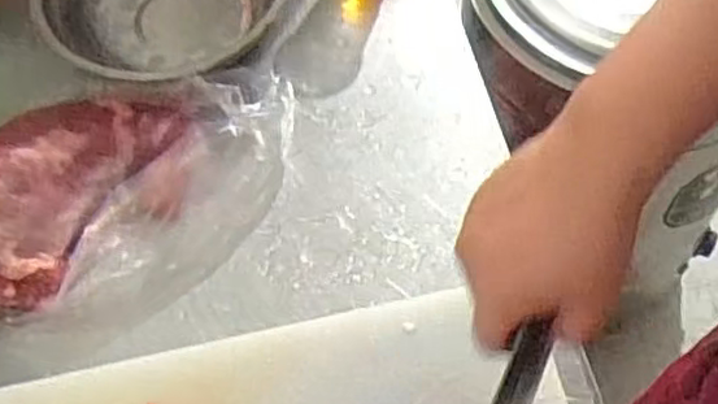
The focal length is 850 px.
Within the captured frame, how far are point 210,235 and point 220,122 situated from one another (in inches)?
2.98

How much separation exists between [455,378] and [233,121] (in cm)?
22.7

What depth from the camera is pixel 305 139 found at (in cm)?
62.7

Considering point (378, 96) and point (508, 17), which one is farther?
point (508, 17)

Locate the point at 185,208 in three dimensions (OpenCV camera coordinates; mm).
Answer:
(-115, 4, 584)

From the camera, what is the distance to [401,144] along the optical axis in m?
0.624

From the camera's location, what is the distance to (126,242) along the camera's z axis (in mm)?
577

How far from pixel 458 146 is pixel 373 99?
0.254 ft

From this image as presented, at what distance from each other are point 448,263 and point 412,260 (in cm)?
2.5

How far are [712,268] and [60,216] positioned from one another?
1160 millimetres

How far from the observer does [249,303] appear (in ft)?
1.851

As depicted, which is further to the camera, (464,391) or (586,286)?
(464,391)

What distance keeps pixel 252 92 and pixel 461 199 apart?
16.9 centimetres

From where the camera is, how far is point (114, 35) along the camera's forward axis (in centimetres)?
66.3

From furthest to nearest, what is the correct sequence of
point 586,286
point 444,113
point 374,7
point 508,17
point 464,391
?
point 508,17 > point 374,7 > point 444,113 > point 464,391 > point 586,286

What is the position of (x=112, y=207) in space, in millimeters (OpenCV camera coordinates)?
(-164, 3, 593)

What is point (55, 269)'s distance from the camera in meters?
0.571

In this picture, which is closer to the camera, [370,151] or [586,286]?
[586,286]

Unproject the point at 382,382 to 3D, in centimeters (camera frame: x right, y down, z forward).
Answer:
(1.5, 10.7, 51.6)

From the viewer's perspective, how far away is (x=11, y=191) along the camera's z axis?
1.851 ft

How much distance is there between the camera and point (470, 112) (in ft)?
2.068

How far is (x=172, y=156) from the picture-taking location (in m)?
0.591

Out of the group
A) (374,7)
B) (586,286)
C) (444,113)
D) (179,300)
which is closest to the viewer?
(586,286)
